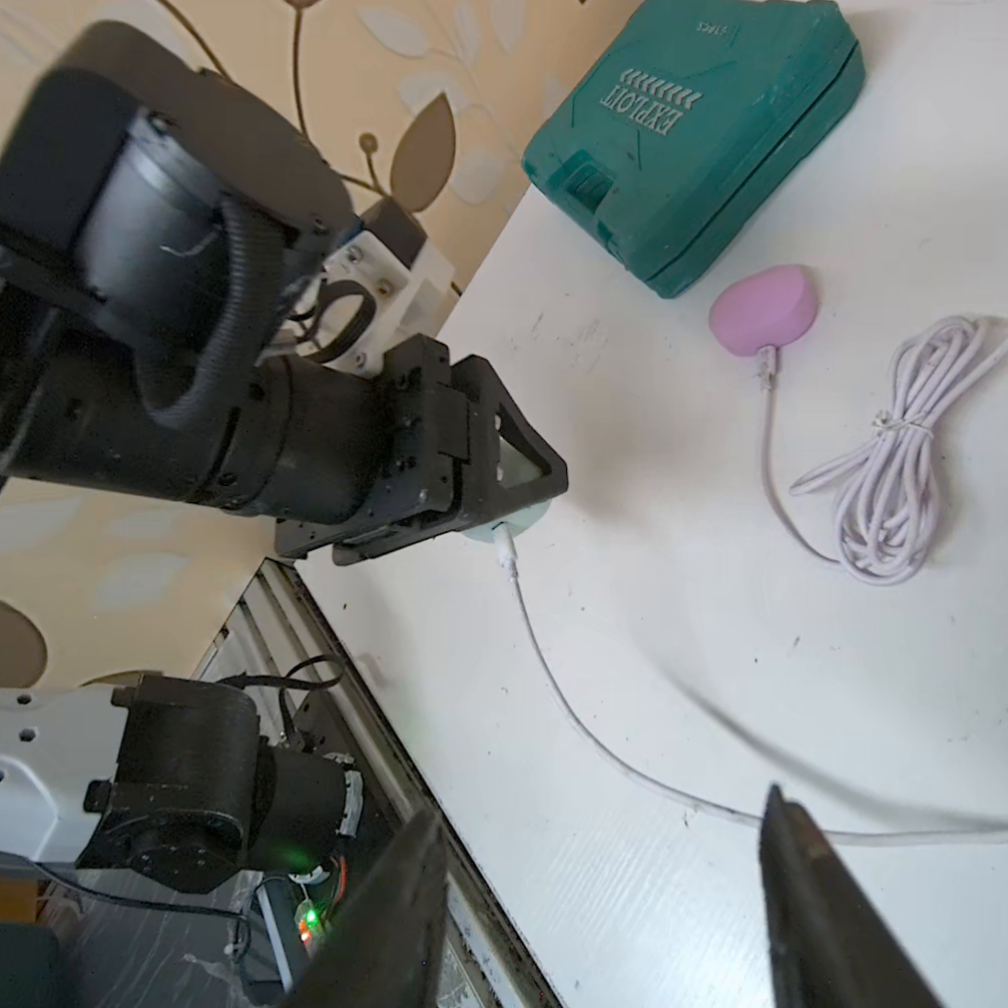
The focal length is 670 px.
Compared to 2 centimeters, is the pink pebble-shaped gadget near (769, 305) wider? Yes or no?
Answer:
yes
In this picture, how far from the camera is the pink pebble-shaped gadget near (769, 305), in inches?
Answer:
roughly 14.8 inches
